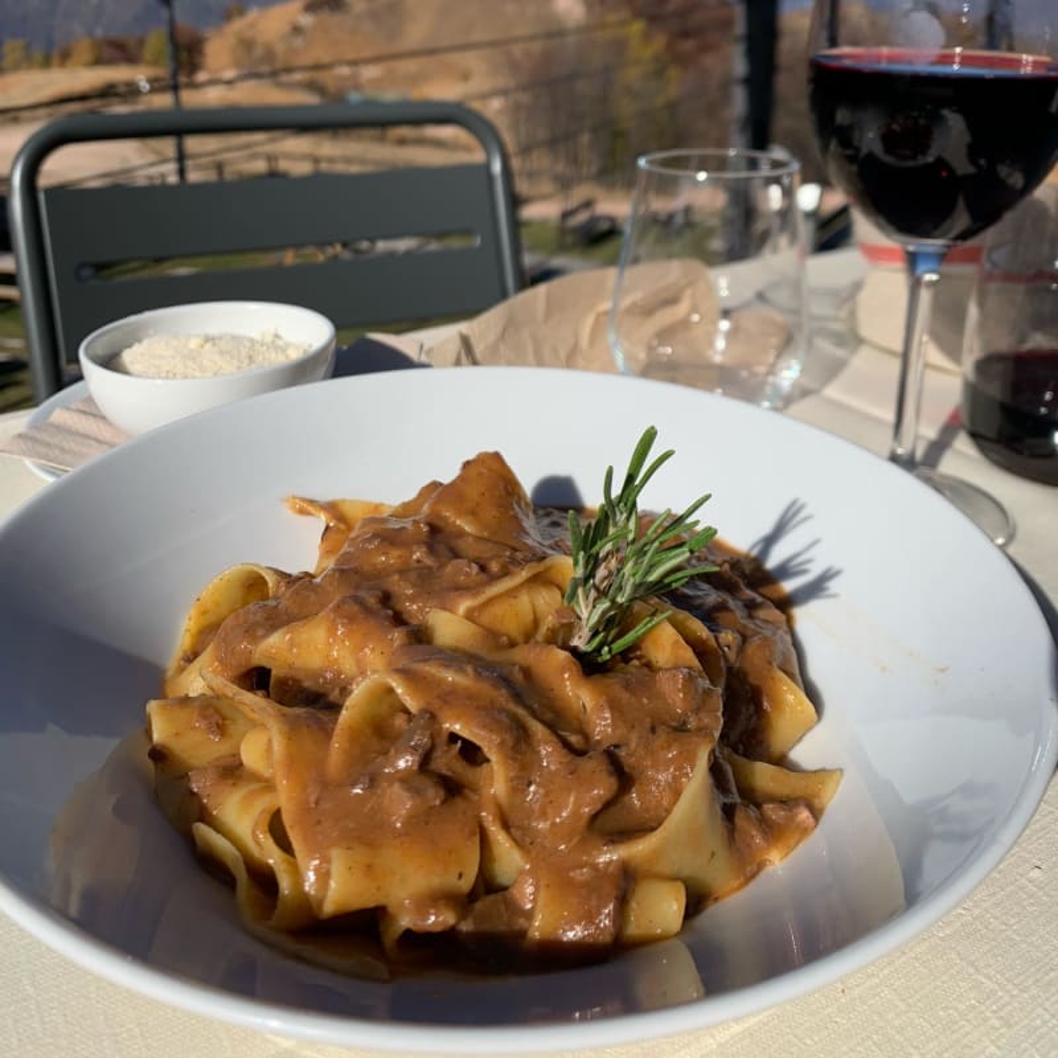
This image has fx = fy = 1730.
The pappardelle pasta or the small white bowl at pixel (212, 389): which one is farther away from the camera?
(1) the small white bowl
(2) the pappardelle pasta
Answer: 1
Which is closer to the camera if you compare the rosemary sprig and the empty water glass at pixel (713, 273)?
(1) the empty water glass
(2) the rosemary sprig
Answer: 2
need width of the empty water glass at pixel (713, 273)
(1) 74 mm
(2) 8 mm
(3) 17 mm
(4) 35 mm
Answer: 1
